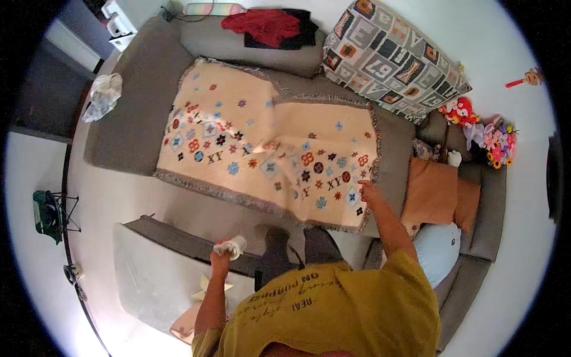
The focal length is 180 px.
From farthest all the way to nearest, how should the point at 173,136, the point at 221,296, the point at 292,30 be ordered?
the point at 173,136
the point at 292,30
the point at 221,296

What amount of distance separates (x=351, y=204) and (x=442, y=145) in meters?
0.89

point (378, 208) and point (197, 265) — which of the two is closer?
point (378, 208)

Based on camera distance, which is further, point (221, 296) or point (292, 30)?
point (292, 30)

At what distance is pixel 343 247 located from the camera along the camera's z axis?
1.32 metres

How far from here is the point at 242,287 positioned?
29.16 inches

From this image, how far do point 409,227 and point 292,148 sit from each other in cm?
92.5

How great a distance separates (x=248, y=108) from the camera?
2.678 feet

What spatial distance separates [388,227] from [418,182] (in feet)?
2.52

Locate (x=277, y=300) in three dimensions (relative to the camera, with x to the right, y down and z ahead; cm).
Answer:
(-0.9, 21.5, 27.1)

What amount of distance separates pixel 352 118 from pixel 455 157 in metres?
0.92

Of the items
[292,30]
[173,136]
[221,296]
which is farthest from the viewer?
[173,136]

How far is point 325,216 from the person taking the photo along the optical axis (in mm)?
882

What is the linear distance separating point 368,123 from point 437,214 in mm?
783

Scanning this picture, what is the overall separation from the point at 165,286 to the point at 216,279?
0.57 metres

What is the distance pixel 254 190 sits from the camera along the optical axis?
2.766 feet

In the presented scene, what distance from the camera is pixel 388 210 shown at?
1.519 feet

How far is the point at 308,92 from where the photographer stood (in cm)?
87.0

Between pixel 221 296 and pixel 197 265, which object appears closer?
pixel 221 296

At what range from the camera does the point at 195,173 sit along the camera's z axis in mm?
832

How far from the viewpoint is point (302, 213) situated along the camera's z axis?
0.86 m

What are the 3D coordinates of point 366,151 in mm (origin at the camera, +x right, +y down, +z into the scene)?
(426, -141, 868)

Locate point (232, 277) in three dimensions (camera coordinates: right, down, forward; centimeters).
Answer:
(-24.8, 47.8, 77.2)
